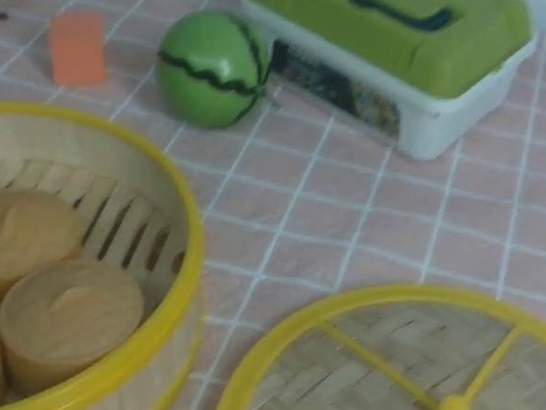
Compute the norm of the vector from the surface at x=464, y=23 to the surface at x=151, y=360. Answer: around 330 mm
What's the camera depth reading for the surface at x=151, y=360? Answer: around 401 mm
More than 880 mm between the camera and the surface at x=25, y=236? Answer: no
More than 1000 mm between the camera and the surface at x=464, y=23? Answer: no
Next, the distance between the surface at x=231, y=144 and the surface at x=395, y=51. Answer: around 135 mm
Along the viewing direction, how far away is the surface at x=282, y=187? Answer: around 584 mm
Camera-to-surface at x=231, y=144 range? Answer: around 617 mm
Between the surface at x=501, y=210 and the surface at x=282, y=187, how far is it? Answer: around 152 mm
